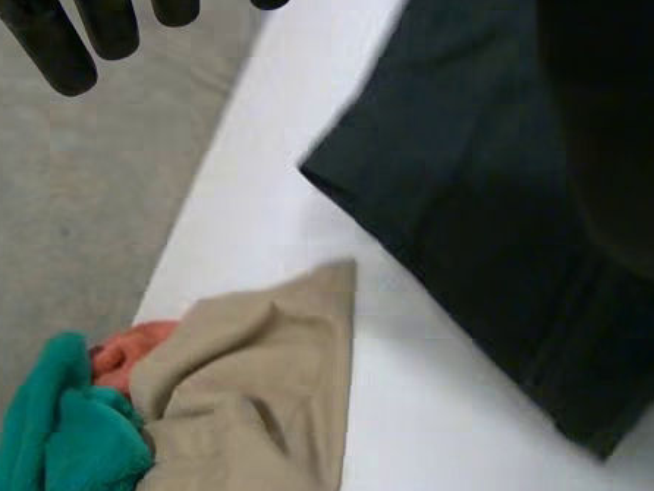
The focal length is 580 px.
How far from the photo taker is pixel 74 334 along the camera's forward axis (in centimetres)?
49.5

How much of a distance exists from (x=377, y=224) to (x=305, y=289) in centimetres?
5.6

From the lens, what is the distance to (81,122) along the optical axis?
0.537 m

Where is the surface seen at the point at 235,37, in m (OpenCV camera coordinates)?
(-0.099, -0.225, 0.609)

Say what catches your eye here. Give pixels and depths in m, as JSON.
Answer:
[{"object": "beige cloth", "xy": [242, 443], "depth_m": 0.290}]

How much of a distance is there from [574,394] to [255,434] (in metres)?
0.152

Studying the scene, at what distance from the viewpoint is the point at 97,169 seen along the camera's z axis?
1.811 feet

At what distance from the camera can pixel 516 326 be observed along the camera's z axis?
236 millimetres

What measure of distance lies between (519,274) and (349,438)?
0.110m

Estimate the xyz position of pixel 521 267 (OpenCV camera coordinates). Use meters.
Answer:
(0.080, 0.009, 0.244)

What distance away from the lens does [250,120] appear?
539 millimetres

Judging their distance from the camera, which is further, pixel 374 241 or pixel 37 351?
pixel 37 351

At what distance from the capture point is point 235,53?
61.1 cm

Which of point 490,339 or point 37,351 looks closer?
point 490,339

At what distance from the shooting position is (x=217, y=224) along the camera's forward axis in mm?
503

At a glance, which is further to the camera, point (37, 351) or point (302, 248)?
point (37, 351)

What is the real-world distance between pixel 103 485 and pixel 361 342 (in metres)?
0.174

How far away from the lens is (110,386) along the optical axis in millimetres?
435
